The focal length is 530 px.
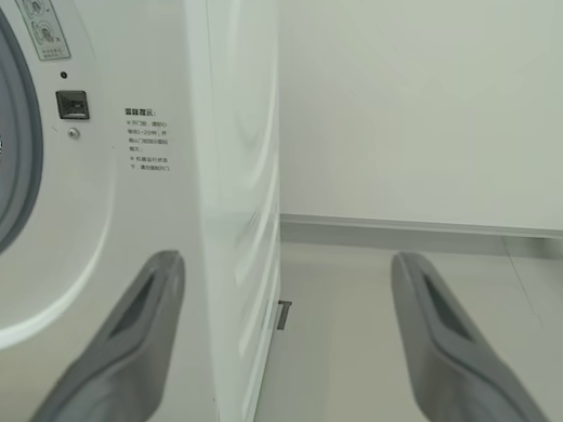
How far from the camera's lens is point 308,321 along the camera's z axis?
2.949 feet

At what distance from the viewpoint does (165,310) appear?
91 mm

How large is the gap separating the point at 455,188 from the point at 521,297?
0.236 m

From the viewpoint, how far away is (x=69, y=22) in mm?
348

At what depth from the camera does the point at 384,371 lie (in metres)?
0.780

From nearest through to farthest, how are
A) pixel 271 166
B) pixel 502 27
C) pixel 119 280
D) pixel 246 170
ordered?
pixel 119 280, pixel 246 170, pixel 271 166, pixel 502 27

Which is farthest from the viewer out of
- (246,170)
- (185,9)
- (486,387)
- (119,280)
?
(246,170)

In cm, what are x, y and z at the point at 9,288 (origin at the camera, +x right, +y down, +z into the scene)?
(-23.2, 6.5, 44.1)

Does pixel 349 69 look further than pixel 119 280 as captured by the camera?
Yes

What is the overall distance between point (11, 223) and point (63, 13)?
0.169 metres

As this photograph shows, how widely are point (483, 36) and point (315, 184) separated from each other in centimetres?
38.8

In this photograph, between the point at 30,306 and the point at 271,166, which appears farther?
the point at 271,166

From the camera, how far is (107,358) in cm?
7.9

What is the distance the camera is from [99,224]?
1.309 ft

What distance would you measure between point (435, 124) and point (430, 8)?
0.197 metres

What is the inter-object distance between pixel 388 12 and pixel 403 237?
1.569 feet

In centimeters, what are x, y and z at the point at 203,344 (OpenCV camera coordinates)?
(-6.6, 11.0, 42.8)

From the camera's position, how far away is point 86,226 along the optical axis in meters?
0.405

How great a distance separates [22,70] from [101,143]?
7.0 centimetres

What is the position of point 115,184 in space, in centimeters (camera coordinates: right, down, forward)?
(-11.7, -1.8, 37.4)

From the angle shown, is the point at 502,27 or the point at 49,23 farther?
the point at 502,27

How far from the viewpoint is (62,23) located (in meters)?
0.349

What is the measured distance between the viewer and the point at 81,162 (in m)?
0.388
